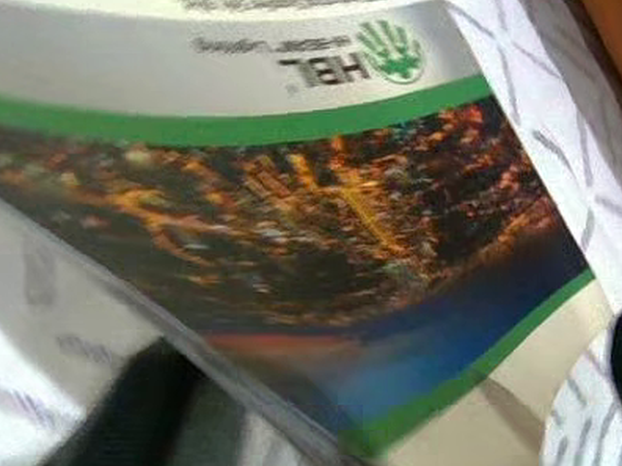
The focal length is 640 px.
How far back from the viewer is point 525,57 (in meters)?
0.256

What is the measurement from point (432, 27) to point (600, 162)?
92 mm

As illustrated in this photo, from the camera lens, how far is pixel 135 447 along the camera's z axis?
2.66 inches

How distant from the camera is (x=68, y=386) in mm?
152

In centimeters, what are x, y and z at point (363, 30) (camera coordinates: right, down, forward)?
(1.8, -6.9, 22.0)

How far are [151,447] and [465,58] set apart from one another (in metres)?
0.209

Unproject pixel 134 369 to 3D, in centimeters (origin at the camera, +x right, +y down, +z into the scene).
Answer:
(-2.1, 1.7, 7.9)

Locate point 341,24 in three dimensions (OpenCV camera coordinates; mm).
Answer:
(11, -69, 215)

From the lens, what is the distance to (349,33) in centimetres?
21.5

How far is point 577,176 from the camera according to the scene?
0.823ft

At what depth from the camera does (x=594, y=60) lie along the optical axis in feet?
0.894

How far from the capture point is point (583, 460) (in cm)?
22.4

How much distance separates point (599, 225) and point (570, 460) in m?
0.096

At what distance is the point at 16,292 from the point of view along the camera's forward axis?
5.99 inches

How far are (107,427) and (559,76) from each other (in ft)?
0.808

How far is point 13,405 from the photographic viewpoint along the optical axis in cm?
14.8

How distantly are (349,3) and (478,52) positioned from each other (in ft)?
0.190

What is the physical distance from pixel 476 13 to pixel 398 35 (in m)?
0.046
